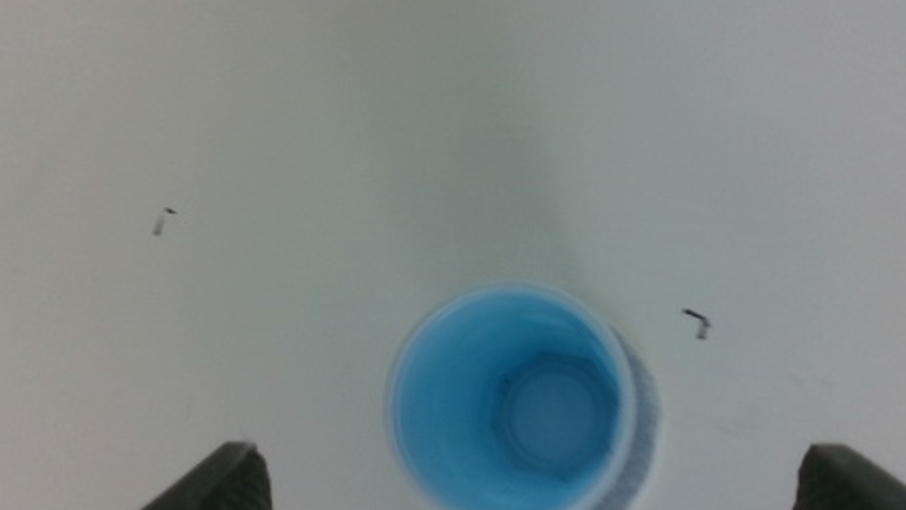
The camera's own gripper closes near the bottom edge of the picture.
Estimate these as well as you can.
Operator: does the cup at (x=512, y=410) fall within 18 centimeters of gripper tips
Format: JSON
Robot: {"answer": false}
